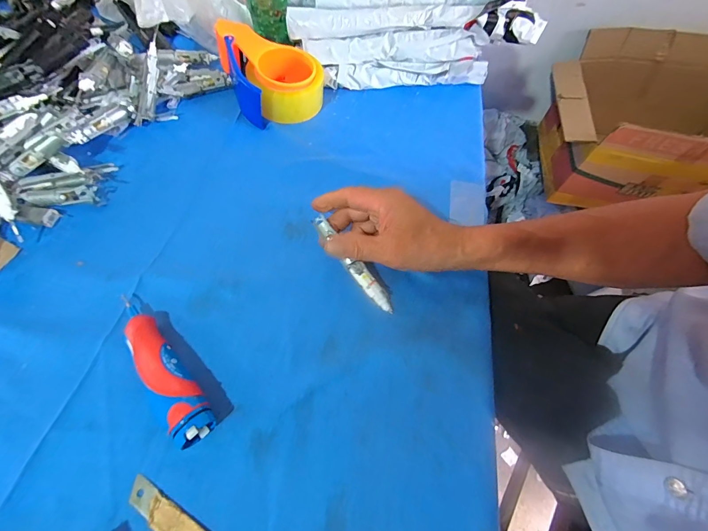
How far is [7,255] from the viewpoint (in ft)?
1.21

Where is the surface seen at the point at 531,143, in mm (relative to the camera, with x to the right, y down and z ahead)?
(545, -375, 1051)

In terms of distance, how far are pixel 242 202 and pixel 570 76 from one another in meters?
0.81

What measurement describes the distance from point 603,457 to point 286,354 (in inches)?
12.32

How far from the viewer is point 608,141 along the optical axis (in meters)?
0.68

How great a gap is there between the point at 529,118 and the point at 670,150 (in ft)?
1.34

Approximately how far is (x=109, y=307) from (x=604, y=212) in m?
0.48

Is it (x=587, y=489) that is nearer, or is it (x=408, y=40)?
(x=587, y=489)

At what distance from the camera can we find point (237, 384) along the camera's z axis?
0.31 m

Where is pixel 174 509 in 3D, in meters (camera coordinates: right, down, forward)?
(-0.139, 0.189, 0.264)

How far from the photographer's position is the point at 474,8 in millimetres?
476

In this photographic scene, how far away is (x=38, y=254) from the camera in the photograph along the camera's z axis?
368mm

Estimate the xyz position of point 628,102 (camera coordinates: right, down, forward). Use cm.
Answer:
(73.1, -43.5, 91.0)

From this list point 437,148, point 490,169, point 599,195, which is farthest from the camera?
point 490,169

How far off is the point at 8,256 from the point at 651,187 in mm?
1107

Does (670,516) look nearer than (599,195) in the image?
Yes

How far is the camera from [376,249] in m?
0.32

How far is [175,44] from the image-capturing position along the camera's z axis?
56.5 cm

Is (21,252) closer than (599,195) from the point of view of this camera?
Yes

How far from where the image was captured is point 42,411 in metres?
0.30

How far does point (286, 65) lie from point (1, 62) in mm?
350

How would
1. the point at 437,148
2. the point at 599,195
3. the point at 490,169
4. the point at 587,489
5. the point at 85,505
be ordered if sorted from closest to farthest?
the point at 85,505, the point at 587,489, the point at 437,148, the point at 599,195, the point at 490,169

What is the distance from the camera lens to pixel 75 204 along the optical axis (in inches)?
15.67
